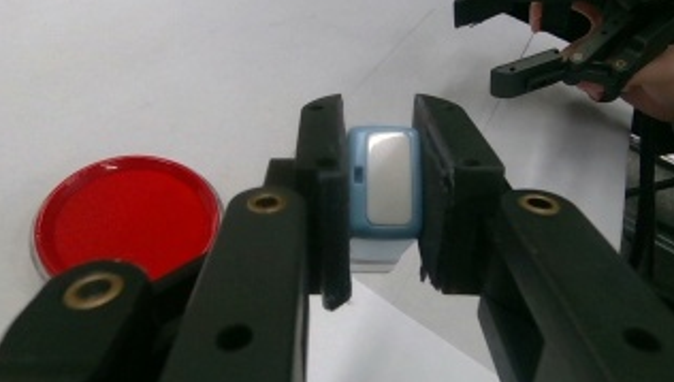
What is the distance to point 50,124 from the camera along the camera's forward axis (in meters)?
0.246

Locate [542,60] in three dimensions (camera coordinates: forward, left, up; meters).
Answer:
(0.262, -0.119, 0.075)

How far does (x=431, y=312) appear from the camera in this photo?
22.9 cm

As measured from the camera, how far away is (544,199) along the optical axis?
8.0 cm

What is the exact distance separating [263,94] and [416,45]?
0.493 feet

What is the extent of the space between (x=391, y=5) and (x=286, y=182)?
0.364 meters

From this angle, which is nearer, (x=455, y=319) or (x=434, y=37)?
(x=455, y=319)

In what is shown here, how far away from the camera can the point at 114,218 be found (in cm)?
20.7

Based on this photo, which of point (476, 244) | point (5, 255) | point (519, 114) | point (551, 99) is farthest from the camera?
point (551, 99)

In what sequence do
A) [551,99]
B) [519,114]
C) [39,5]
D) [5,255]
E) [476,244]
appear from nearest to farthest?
[476,244]
[5,255]
[39,5]
[519,114]
[551,99]

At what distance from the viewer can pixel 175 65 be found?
29.8 centimetres

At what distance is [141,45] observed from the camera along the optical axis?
0.988ft

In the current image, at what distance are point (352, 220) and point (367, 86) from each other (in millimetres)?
246

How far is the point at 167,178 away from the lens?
227 mm

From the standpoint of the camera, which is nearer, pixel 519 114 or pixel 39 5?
pixel 39 5

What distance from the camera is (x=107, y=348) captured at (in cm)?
5.3

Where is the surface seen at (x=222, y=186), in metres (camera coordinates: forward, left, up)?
(0.247, 0.060, 0.002)

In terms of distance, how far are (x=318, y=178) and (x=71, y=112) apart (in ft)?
0.738

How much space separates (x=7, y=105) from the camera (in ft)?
0.810

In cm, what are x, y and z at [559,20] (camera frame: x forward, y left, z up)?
(31.7, -15.7, 12.0)

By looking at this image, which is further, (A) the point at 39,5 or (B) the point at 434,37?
(B) the point at 434,37

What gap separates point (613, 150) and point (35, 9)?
0.421 m

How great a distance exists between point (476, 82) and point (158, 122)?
241 millimetres
